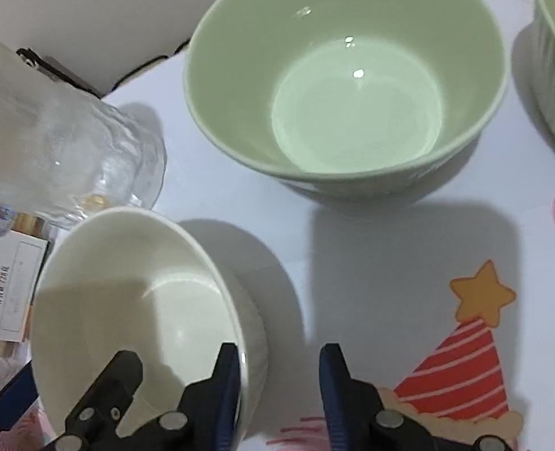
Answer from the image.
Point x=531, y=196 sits 12.6 cm from the camera.
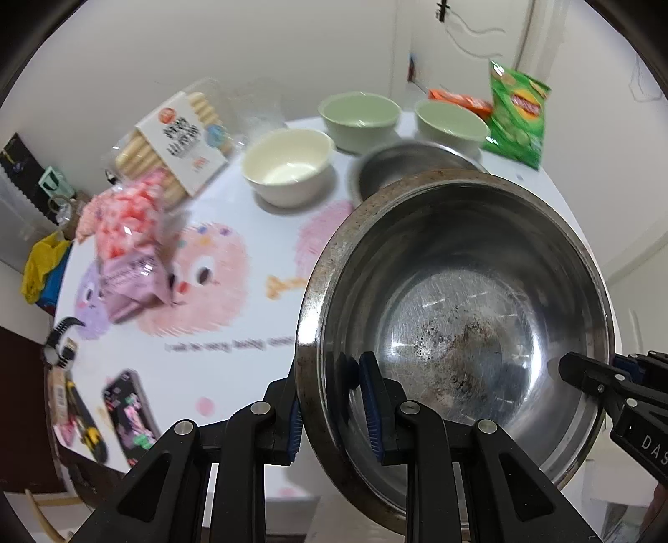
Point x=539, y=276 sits 12.4 cm from the camera.
